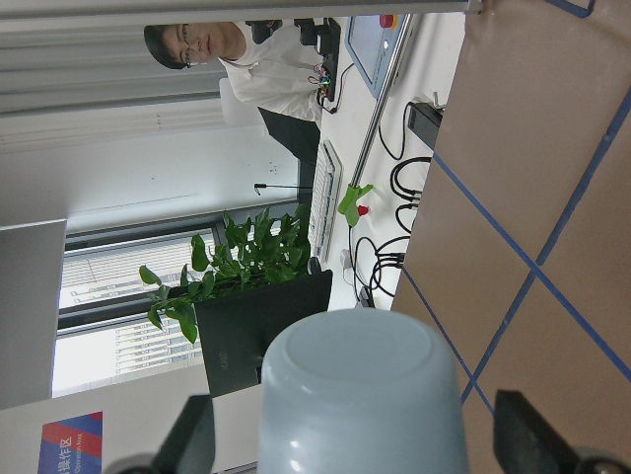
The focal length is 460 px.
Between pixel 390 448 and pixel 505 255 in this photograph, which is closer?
pixel 390 448

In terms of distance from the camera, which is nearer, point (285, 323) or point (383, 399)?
point (383, 399)

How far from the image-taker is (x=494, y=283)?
0.588m

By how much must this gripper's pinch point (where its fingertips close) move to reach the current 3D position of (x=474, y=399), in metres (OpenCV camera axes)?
(0.221, 0.183, 0.519)

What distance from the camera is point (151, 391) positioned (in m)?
2.502

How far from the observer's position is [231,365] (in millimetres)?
1188

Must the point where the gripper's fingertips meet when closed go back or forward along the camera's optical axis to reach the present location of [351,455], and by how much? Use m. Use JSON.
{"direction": "back", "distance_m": 0.044}

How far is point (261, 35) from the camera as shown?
1.102m

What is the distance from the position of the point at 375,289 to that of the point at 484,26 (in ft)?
2.387

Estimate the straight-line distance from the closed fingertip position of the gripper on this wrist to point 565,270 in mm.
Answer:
396

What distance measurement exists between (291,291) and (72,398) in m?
2.041

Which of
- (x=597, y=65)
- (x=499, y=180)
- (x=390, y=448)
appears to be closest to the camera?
(x=390, y=448)

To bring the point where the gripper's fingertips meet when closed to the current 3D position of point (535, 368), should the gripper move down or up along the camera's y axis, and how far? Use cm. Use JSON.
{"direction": "down", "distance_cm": 9.8}

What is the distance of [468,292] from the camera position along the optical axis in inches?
25.53

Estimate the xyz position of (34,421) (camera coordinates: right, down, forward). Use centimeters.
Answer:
(-147.1, 95.4, 236.3)

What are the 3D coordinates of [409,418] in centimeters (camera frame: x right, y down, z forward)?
(2.4, 4.7, 11.9)

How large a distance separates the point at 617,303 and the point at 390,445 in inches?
15.62

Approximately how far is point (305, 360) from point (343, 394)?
1.6cm

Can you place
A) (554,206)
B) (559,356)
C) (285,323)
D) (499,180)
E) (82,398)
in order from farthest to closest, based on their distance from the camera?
(82,398) > (285,323) > (499,180) > (559,356) > (554,206)

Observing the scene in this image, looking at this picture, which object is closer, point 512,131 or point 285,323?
point 512,131

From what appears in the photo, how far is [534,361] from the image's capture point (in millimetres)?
540

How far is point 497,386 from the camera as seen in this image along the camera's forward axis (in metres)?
0.620

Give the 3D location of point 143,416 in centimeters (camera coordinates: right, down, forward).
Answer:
(-91.4, 93.9, 240.3)

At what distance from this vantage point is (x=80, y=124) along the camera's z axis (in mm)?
3251

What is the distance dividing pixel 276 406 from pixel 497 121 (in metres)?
0.493

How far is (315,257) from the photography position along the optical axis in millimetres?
1630
